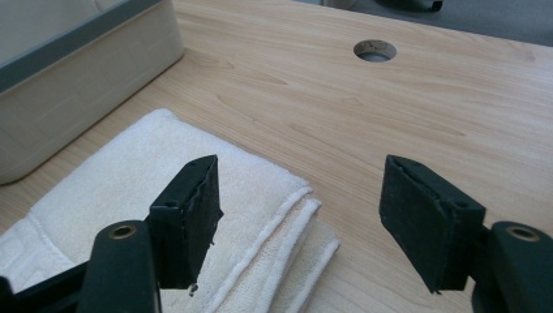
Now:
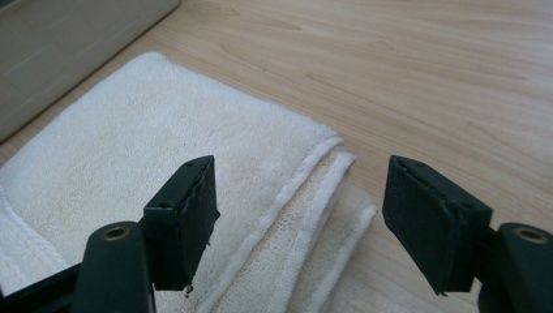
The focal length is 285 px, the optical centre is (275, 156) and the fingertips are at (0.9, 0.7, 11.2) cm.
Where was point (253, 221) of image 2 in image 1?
[241, 252]
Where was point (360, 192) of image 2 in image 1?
[326, 229]
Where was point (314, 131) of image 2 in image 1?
[290, 182]
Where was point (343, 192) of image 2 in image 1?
[312, 229]
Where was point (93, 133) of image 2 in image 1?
[115, 179]
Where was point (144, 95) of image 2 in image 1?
[156, 148]
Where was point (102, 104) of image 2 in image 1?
[123, 155]
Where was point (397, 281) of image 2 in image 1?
[355, 302]
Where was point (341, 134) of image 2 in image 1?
[314, 180]
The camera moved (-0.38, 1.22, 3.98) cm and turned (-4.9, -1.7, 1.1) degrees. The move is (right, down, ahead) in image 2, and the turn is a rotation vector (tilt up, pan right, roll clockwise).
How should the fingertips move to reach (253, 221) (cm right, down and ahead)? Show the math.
Same point in image 1: (241, 252)
Lens distortion: small
Corrected for the turn = (241, 252) rotated by (4.9, 1.7, -1.1) degrees = (252, 226)
Parallax in y = 226 - 221 = 5 px, too small to triangulate
Estimated depth ~ 11.4 cm
Right of the camera = (x - centre x) * depth / focal length = (253 - 275) * 11.4 / 285 = -0.9 cm
Down from the camera = (y - centre y) * depth / focal length = (221 - 156) * 11.4 / 285 = 2.6 cm
Offset = (right, down, depth) - fingertips = (-0.9, 2.6, 11.4) - (0.9, 0.7, 11.2) = (-1.8, 1.9, 0.2) cm
Between the fingers? no
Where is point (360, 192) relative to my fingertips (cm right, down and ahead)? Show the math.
Same point in image 1: (326, 229)
Lens distortion: small
Corrected for the turn = (326, 229) rotated by (4.9, 1.7, -1.1) degrees = (335, 203)
Parallax in x = 335 - 360 = -25 px
Pixels from centre = 335 - 275 = 60 px
Depth = (focal length * move right - pixels from centre * move ahead) / parallax = (285 * (-0.38) - 60 * 3.98) / (-25) = (-108.3 - 238.8) / (-25) = -347.1 / (-25) = 13.9 cm
Right of the camera = (x - centre x) * depth / focal length = (360 - 275) * 13.9 / 285 = 4.1 cm
Down from the camera = (y - centre y) * depth / focal length = (192 - 156) * 13.9 / 285 = 1.8 cm
Offset = (right, down, depth) - fingertips = (4.1, 1.8, 13.9) - (0.9, 0.7, 11.2) = (3.2, 1.1, 2.7) cm
Between the fingers? no
